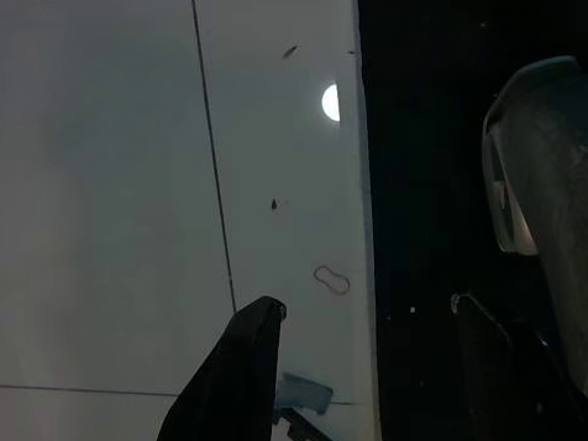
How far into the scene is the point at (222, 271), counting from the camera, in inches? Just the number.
28.3
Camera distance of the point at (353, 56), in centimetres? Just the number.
58.6
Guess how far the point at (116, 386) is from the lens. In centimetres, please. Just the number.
79.0
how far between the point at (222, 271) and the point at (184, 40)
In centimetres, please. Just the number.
30.5
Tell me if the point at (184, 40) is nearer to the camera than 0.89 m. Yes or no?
Yes
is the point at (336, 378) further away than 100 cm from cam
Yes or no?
No
